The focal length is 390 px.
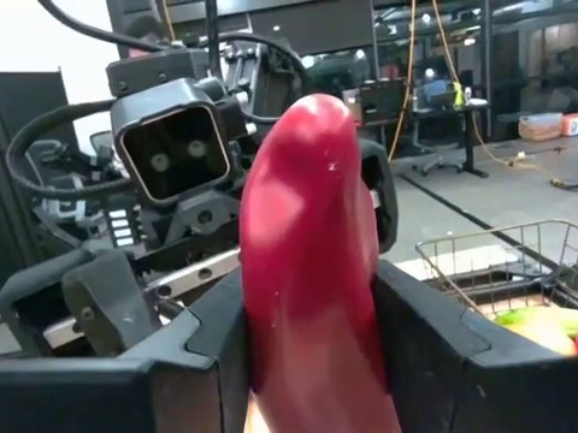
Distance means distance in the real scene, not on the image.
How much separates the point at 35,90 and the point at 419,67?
3953mm

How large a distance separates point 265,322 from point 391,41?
4.821m

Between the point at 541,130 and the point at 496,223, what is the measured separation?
2.622 meters

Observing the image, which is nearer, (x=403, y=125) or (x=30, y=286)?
(x=30, y=286)

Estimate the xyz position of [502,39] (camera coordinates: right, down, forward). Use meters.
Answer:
(2.470, -2.054, 4.511)

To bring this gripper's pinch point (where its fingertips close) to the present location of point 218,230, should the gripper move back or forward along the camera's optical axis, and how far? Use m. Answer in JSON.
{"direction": "forward", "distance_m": 0.077}

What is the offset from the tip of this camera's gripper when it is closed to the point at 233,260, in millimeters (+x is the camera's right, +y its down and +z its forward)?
(-36, 3, 75)

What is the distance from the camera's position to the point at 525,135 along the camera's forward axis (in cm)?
480.7

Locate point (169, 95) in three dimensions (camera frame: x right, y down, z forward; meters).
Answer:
(-0.056, -0.056, 0.181)

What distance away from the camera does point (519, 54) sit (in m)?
4.552

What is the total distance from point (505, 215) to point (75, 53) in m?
3.972

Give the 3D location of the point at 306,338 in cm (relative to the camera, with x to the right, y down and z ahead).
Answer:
(0.3, 2.4, 7.6)

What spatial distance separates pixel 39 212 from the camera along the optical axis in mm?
515

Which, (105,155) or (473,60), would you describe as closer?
(105,155)

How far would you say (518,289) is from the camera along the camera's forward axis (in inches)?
23.50

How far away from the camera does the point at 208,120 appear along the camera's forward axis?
7.10 inches

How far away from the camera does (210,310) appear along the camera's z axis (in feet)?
0.244

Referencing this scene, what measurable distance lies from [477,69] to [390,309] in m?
5.297

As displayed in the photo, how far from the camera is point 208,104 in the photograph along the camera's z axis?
17.6 cm

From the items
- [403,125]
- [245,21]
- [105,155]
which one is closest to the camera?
[105,155]

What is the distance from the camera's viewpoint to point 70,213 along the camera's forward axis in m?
3.127

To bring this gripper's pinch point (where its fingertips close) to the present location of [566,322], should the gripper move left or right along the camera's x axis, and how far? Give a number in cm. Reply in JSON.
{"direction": "right", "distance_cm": 31.9}

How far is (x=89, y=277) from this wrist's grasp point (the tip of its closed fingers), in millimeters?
99

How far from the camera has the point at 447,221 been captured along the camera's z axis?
3.070 meters

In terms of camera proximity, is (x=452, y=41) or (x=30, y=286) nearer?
(x=30, y=286)

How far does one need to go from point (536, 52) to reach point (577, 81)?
0.606 meters

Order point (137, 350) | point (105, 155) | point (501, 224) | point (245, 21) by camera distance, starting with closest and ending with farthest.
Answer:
point (137, 350)
point (105, 155)
point (501, 224)
point (245, 21)
